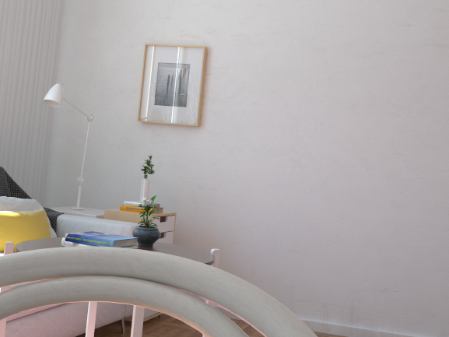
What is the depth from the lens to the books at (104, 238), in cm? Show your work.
Edge pixels: (62, 239), (137, 240)
Real size across the view ≈ 23.2 cm
Apparent size = √((137 − 62)² + (240 − 239)²) = 75 px
Focal length ≈ 690 px
Depth = focal length × real size ÷ apparent size = 690 × 23.2 ÷ 75 = 213.4 cm
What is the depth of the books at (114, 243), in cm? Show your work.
Edge pixels: (61, 241), (137, 242)
Real size across the view ≈ 23.7 cm
Apparent size = √((137 − 61)² + (242 − 241)²) = 76 px
Depth = focal length × real size ÷ apparent size = 690 × 23.7 ÷ 76 = 215.2 cm
